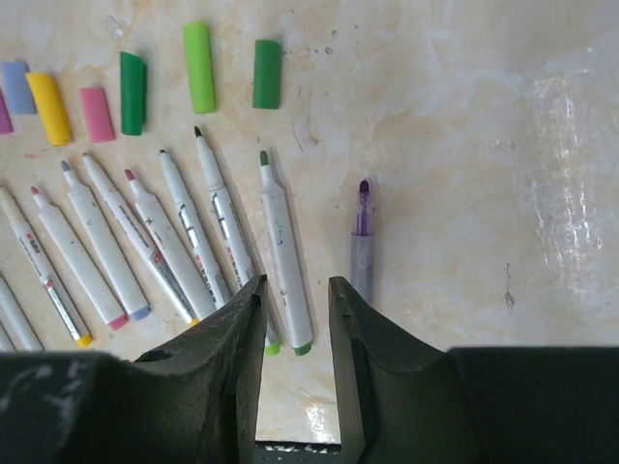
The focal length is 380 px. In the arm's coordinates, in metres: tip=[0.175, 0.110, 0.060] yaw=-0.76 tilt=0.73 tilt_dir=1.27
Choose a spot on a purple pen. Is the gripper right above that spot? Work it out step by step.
Purple pen: at (362, 246)
Going straight down, the gripper lands at: (338, 252)
Error right in the picture ≈ 0.013 m
Error up in the picture ≈ 0.005 m
Picture right, in the arm's axes = (cos(yaw), sin(yaw)) = (cos(-0.76), sin(-0.76)) = (0.725, -0.689)
Picture up, in the arm's axes = (-sin(yaw), cos(yaw)) = (0.689, 0.725)
Move = error right * picture right + error up * picture up = 0.013 * (0.725, -0.689) + 0.005 * (0.689, 0.725) = (0.013, -0.005) m
Goal = tip + move = (0.175, 0.110) + (0.013, -0.005) = (0.188, 0.105) m
Distance to move = sqrt(0.013^2 + (-0.005)^2) = 0.014 m
Lined up (within 0.02 m)? 0.014 < 0.02, so yes
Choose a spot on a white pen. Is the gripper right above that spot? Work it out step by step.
White pen: at (207, 265)
Going straight down, the gripper lands at: (338, 252)
Error right in the picture ≈ -0.074 m
Error up in the picture ≈ -0.014 m
Picture right, in the arm's axes = (cos(yaw), sin(yaw)) = (cos(-0.76), sin(-0.76)) = (0.725, -0.689)
Picture up, in the arm's axes = (-sin(yaw), cos(yaw)) = (0.689, 0.725)
Move = error right * picture right + error up * picture up = -0.074 * (0.725, -0.689) + (-0.014) * (0.689, 0.725) = (-0.063, 0.041) m
Goal = tip + move = (0.175, 0.110) + (-0.063, 0.041) = (0.112, 0.151) m
Distance to move = sqrt((-0.063)^2 + 0.041^2) = 0.075 m
Lined up (within 0.02 m)? 0.075 >= 0.02, so no
